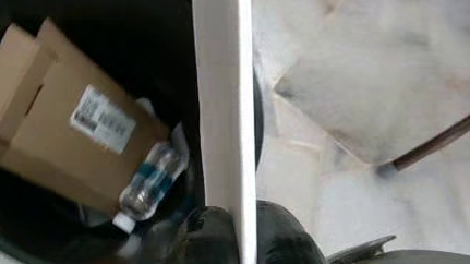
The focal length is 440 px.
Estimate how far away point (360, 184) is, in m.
0.764
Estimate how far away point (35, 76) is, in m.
0.437
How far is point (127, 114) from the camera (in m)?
0.564
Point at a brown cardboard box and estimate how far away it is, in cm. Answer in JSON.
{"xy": [62, 126], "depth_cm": 48.3}
